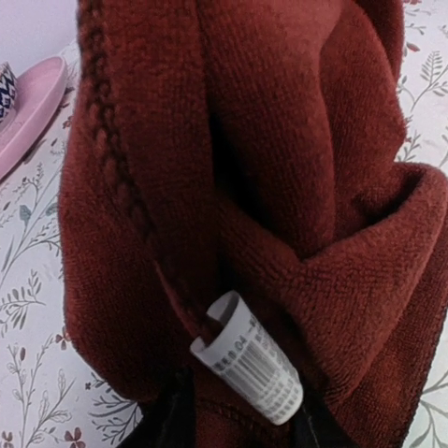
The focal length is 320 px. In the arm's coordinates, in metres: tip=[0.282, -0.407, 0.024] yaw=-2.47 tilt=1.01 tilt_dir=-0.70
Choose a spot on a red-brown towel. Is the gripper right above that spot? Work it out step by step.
Red-brown towel: at (237, 137)
Going straight down, the gripper lands at: (252, 382)
Gap right in the picture ≈ 0.017 m (as if seen from straight overhead; perspective puts the point's pixel left of the landing spot)
Gap up in the picture ≈ 0.044 m
Picture right, in the arm's axes = (cos(yaw), sin(yaw)) = (cos(-2.47), sin(-2.47)) = (-0.783, -0.622)
Picture up, in the arm's axes = (-sin(yaw), cos(yaw)) = (0.622, -0.783)
Move = gap right × picture right + gap up × picture up = 0.017 × (-0.783, -0.622) + 0.044 × (0.622, -0.783) = (0.014, -0.045) m
Target = tip + move = (0.282, -0.407) + (0.014, -0.045) = (0.296, -0.452) m
Length of the move = √(0.014² + (-0.045)²) = 0.047 m
Lined up (within 0.02 m)? 0.047 ≥ 0.02, so no
